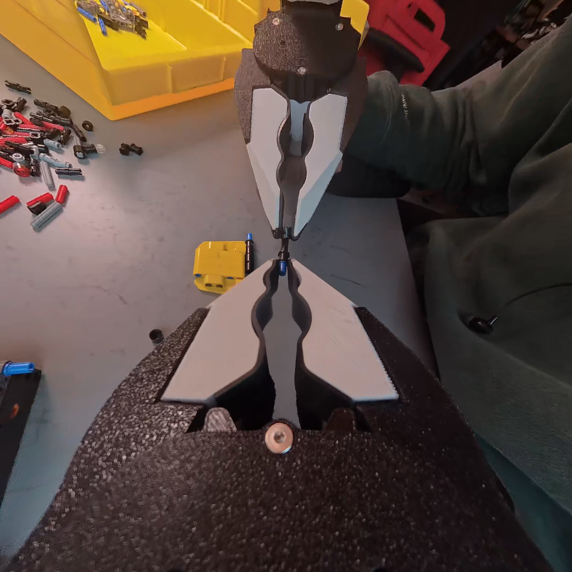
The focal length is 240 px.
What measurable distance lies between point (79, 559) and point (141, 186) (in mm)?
235

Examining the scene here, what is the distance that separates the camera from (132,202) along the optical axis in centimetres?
19.9

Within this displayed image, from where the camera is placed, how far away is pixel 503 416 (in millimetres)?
156

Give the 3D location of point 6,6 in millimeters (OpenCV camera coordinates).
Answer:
(-230, -230, 197)

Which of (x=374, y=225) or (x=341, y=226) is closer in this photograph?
(x=341, y=226)

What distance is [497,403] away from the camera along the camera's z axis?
0.161 metres

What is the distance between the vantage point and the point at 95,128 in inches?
8.71

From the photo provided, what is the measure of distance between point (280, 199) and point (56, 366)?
16.2 centimetres

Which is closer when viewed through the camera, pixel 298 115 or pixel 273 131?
pixel 273 131

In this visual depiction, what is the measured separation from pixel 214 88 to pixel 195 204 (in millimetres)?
193

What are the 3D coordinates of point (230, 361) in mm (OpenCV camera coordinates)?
(-17, 23, 74)

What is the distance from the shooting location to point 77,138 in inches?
8.01

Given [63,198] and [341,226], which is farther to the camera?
[341,226]

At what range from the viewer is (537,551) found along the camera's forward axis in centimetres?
4.1

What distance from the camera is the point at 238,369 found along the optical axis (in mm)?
71

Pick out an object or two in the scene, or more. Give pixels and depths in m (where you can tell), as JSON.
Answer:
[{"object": "yellow bin", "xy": [148, 55]}, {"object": "grey table", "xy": [130, 253], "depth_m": 0.179}, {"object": "yellow block", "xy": [220, 266], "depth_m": 0.190}]

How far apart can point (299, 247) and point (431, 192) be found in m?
0.237

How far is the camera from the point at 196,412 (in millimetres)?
60
